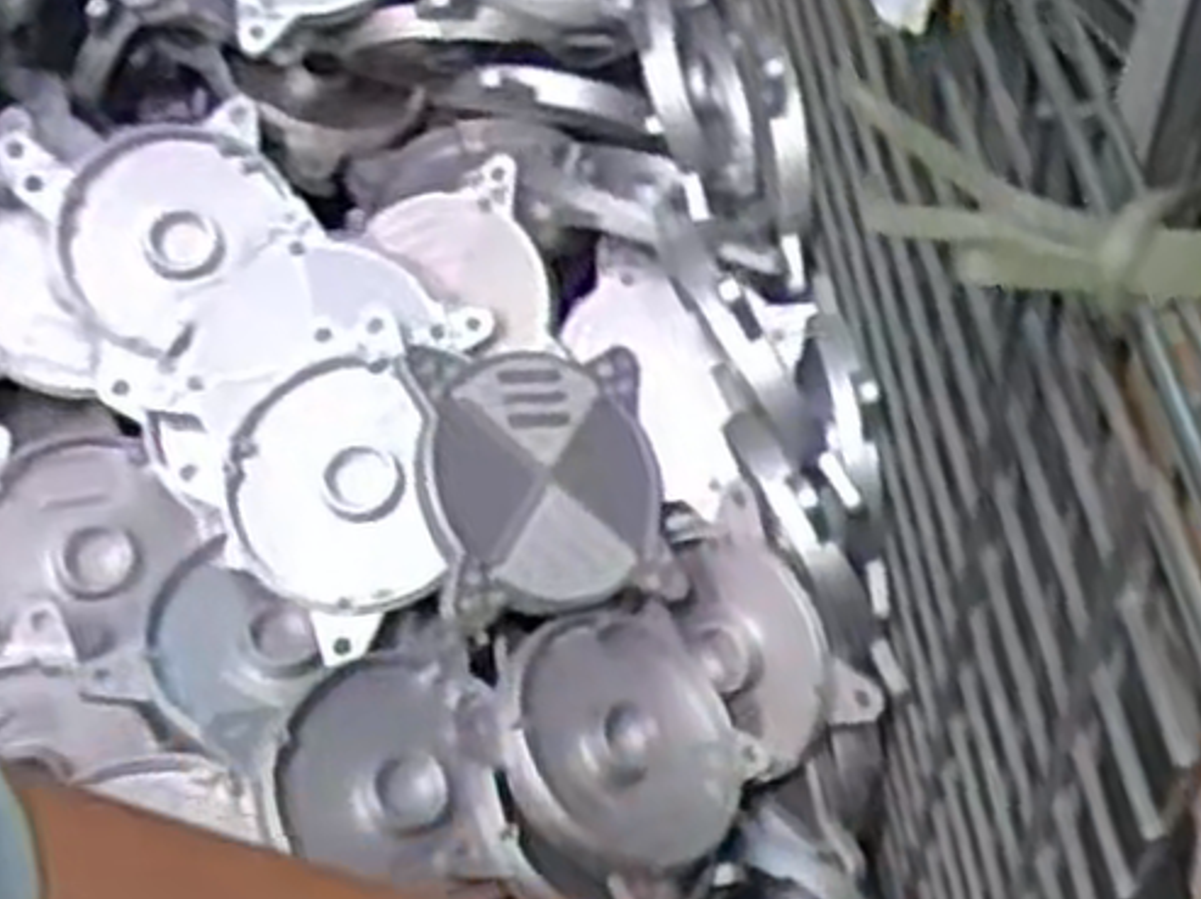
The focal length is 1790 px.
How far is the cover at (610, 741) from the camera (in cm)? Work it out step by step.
Opposite edges: (624, 608), (626, 874)
True size ≈ 13.6 cm
Size in pixels = √((626 − 624)² + (874 − 608)²) = 266 px
Depth = focal length × true size / size in pixels = 1790 × 13.6 / 266 = 91.5 cm
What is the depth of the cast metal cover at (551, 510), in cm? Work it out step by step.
Opposite edges: (534, 350), (534, 616)
True size ≈ 14.2 cm
Size in pixels = 616 − 350 = 266 px
Depth = focal length × true size / size in pixels = 1790 × 14.2 / 266 = 95.6 cm
